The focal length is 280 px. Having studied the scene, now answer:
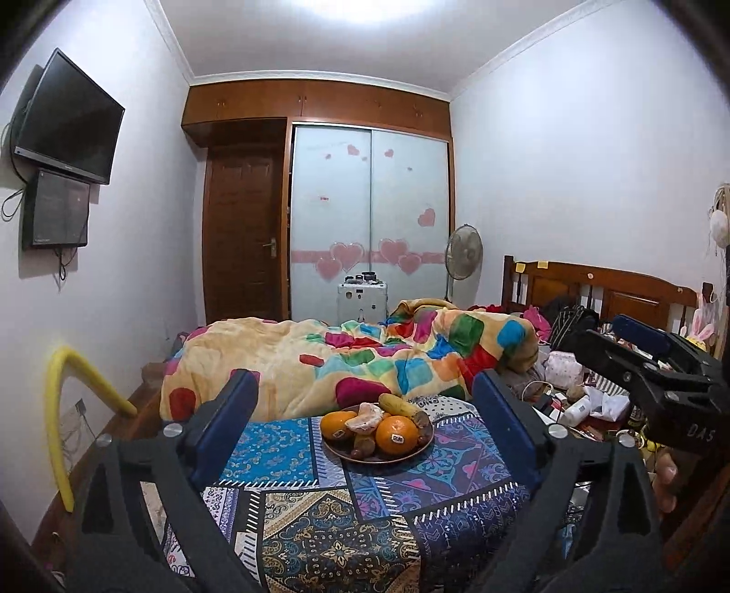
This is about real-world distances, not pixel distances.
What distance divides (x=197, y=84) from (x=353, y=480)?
301.1 centimetres

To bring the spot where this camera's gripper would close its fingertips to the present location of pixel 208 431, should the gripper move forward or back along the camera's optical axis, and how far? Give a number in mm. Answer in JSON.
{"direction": "back", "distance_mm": 54}

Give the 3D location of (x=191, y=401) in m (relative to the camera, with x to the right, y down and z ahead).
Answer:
(-0.510, 0.313, 0.661)

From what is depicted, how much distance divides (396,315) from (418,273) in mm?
1083

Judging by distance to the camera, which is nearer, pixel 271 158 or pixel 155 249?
pixel 155 249

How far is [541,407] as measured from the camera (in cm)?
71.9

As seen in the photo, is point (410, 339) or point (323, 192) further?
point (323, 192)

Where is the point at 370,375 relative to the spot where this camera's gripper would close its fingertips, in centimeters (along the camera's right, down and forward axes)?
(1.2, 20.6, 68.1)

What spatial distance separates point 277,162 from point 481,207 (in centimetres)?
205.5

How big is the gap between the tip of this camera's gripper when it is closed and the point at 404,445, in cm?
31.7

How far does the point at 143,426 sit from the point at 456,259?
6.735ft

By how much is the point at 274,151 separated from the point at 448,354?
2697 millimetres

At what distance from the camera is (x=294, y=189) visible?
7.136ft

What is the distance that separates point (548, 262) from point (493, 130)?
116.8 cm

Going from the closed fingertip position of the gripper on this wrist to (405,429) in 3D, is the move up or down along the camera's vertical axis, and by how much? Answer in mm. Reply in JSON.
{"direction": "down", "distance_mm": 172}

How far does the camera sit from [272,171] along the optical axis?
102.64 inches

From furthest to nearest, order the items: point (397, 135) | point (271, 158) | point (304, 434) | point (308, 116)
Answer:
point (271, 158) > point (397, 135) > point (308, 116) > point (304, 434)

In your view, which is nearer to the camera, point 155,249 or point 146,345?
point 146,345

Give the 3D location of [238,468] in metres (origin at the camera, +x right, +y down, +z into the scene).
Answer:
(-0.203, 0.277, 0.349)

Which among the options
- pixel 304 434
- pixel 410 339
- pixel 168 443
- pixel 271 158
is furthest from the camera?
pixel 271 158

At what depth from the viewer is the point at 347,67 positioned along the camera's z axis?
74.70 inches

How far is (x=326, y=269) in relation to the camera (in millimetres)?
2334

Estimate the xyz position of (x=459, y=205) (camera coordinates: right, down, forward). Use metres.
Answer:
(0.864, -0.826, 2.411)

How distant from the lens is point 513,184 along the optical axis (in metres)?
1.71

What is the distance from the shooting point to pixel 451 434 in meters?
0.45

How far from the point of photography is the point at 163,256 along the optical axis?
5.896 ft

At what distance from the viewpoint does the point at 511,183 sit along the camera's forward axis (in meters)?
1.72
